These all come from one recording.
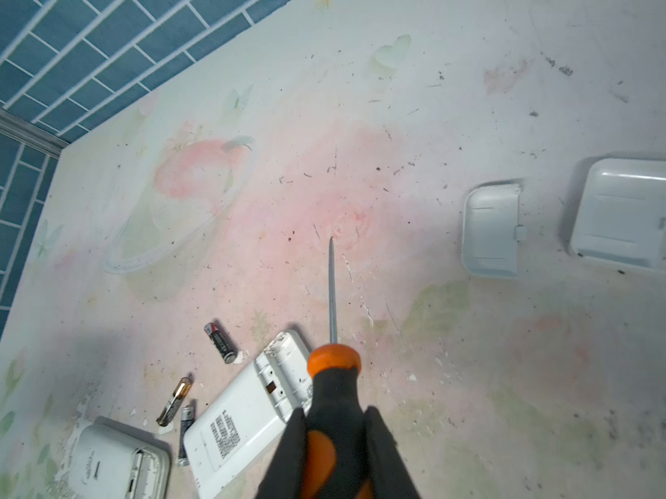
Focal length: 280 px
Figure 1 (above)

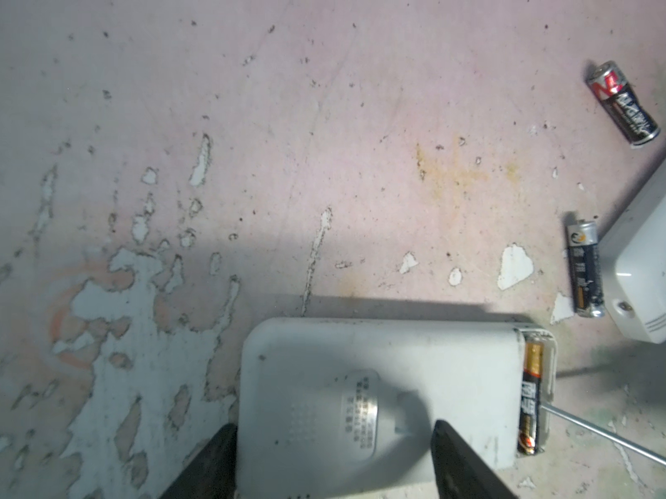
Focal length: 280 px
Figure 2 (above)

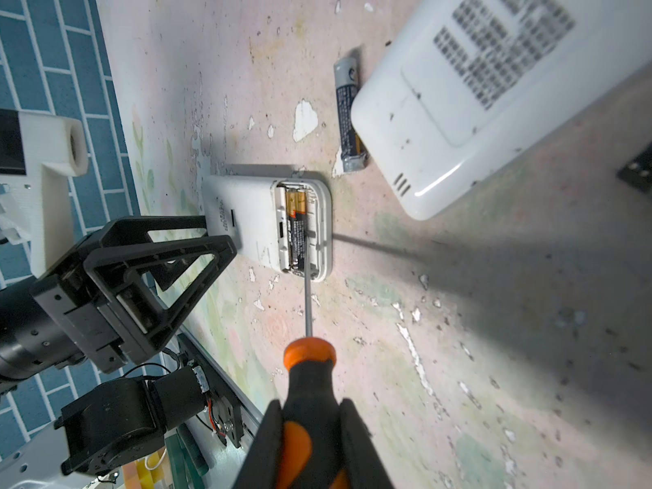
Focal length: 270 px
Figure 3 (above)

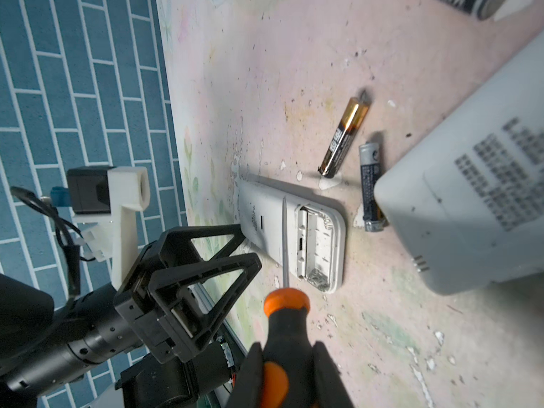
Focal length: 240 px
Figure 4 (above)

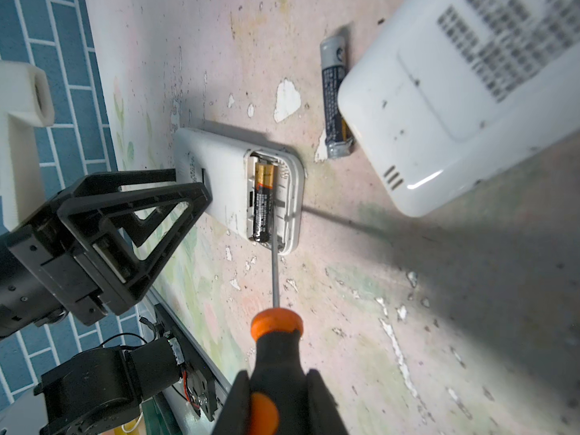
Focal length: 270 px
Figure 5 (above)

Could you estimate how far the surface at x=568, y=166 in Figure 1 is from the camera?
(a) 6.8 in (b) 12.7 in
(a)
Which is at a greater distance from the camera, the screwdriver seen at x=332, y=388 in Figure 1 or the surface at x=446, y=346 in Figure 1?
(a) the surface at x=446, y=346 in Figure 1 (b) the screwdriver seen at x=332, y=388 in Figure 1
(a)
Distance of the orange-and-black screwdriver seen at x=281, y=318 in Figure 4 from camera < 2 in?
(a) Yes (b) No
(b)
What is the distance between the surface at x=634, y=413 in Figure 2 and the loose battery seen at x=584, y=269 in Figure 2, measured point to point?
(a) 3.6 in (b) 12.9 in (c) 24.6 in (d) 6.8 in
(a)
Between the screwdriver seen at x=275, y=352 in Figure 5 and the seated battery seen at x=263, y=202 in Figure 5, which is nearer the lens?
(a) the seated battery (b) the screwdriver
(b)
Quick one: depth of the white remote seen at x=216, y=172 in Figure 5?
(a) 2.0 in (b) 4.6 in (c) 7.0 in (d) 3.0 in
(c)
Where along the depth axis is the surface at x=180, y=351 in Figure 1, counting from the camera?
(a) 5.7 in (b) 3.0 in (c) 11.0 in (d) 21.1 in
(c)
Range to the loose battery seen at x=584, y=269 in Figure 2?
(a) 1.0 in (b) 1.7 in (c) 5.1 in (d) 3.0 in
(c)
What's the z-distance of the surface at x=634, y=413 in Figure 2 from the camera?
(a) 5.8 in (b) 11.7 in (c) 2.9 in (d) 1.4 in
(a)
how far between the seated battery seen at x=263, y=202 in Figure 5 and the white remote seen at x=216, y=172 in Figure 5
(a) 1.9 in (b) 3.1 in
(a)
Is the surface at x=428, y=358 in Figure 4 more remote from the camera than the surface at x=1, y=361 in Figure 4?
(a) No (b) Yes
(a)
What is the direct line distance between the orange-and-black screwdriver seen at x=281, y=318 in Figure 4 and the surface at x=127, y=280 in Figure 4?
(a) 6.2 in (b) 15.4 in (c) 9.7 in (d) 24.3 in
(a)
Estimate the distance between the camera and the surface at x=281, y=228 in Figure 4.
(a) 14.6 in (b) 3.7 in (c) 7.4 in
(c)
